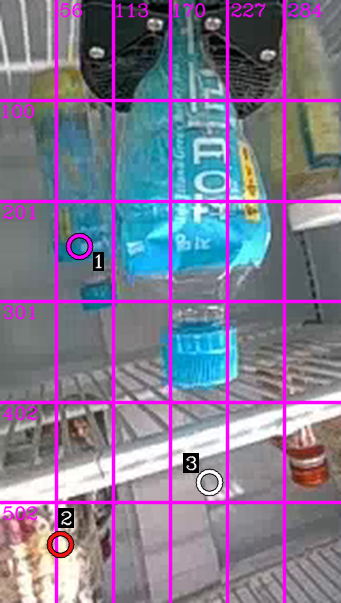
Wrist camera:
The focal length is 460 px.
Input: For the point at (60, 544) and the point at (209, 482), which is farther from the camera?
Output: point at (209, 482)
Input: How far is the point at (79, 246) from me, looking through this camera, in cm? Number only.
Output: 38.3
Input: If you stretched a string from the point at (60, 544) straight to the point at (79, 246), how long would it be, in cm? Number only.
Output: 21.6
